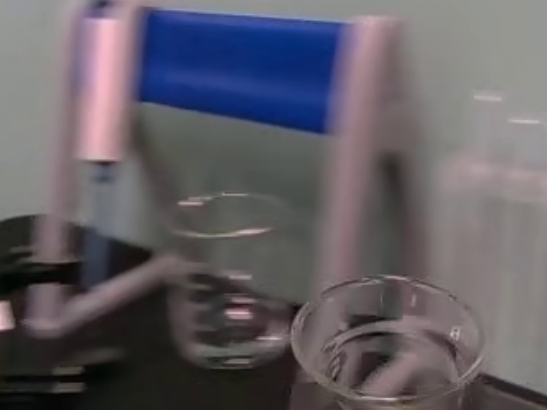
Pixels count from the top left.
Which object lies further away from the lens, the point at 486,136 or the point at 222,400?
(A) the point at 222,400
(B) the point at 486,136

A

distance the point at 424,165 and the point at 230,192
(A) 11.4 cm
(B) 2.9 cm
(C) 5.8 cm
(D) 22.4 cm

D

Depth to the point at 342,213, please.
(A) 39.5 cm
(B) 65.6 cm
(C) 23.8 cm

A

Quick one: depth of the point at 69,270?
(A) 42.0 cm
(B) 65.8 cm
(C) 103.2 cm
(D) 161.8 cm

A

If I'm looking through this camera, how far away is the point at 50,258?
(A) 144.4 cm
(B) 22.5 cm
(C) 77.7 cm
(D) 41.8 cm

D

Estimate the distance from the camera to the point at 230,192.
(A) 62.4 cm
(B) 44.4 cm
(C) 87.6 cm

A

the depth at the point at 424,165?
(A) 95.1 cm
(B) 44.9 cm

B

